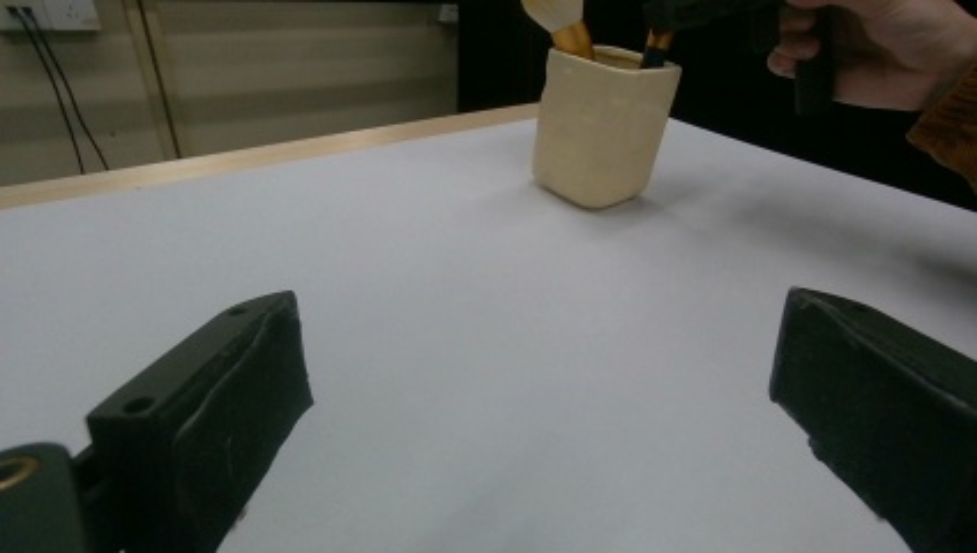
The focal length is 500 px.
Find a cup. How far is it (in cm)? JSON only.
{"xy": [604, 102], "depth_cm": 35.0}
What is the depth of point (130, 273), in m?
0.274
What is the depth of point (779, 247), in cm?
38.5
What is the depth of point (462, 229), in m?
0.355
